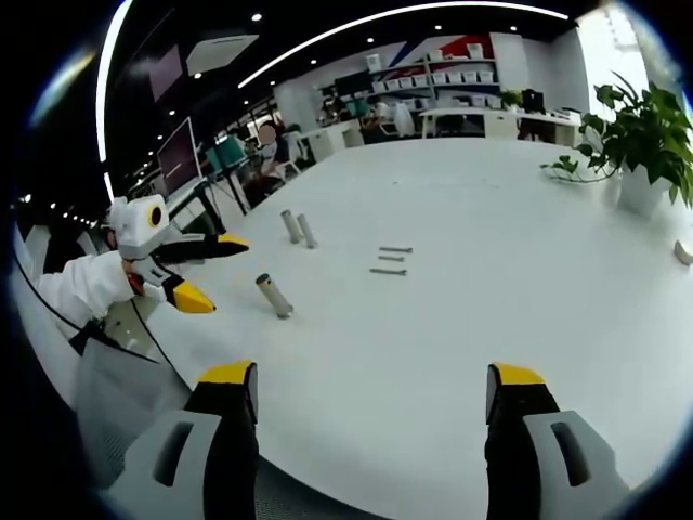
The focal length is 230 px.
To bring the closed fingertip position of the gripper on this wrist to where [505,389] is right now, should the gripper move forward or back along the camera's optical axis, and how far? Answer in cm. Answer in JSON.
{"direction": "back", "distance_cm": 5.1}

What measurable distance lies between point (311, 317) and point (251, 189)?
237.2 cm

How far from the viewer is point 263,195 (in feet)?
7.473

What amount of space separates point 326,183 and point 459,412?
2.279 feet

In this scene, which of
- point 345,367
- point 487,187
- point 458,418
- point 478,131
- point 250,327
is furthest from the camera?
point 478,131

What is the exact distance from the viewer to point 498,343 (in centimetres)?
18.5

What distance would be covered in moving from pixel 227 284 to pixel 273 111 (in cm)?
633.2

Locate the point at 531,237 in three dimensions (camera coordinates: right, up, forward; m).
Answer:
(0.262, 0.041, 0.280)

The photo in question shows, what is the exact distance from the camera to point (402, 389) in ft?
0.595

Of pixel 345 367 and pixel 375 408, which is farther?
pixel 345 367

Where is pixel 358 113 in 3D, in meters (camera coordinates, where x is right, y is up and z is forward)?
(-0.039, 2.693, 3.433)

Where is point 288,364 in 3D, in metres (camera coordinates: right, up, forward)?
(-0.081, -0.112, 0.229)

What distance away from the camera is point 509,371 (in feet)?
0.280

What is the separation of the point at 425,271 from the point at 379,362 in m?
0.135

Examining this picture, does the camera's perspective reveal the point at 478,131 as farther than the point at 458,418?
Yes

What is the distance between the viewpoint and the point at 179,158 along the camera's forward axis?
57.5 centimetres

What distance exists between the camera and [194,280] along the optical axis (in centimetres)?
44.8

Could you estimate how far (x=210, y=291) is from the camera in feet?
1.268

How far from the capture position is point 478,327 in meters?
0.207

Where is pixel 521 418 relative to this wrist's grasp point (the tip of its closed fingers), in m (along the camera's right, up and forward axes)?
(0.054, 0.006, -0.072)

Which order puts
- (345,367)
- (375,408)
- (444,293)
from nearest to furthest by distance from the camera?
1. (375,408)
2. (345,367)
3. (444,293)

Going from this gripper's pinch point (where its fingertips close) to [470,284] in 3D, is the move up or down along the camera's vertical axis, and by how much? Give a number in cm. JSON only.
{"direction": "up", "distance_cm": 3.8}

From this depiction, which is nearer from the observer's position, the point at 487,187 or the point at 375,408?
the point at 375,408

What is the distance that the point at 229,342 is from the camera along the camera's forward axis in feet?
0.890

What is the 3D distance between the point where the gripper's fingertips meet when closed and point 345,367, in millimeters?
98

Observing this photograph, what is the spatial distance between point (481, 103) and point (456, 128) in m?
1.288

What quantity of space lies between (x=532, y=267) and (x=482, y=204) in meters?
0.185
